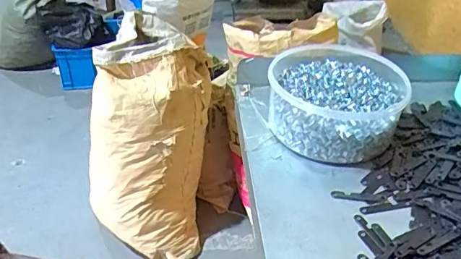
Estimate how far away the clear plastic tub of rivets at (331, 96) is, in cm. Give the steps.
Edge pixels: (269, 96), (411, 96)
Real size ≈ 16.3 cm
Size in pixels = 411 - 269 = 142 px
Focal length ≈ 460 px
Distance = focal length · real size / size in pixels = 460 · 16.3 / 142 = 52.8 cm
